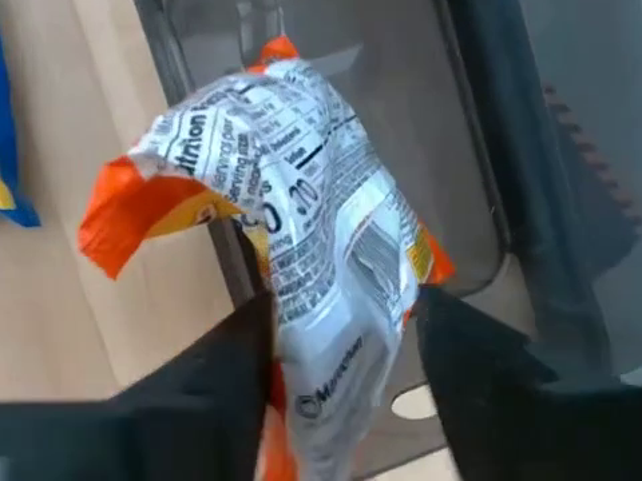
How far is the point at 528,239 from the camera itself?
199mm

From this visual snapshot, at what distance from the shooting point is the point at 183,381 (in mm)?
61

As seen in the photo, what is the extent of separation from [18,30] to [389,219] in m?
0.17

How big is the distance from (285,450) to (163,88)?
14.9 centimetres

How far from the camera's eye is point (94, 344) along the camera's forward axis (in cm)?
17.8

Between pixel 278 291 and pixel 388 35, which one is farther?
pixel 388 35

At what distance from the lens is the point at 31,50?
6.58 inches

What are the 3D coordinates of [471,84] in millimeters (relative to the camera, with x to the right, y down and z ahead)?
(68, -71, 199)

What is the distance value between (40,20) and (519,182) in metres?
0.21

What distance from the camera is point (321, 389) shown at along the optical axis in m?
0.09

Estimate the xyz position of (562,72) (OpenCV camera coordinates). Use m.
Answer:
(0.108, -0.075, 0.198)

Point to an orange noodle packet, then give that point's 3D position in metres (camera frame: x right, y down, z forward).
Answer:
(300, 215), at (-0.005, -0.005, 0.093)

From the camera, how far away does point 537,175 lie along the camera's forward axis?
0.632ft

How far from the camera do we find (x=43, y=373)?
0.17 m

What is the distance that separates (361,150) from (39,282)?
0.14 meters

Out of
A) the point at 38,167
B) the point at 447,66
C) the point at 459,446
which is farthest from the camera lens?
the point at 447,66

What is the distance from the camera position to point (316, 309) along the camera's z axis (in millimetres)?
92

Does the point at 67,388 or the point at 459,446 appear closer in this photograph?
the point at 459,446
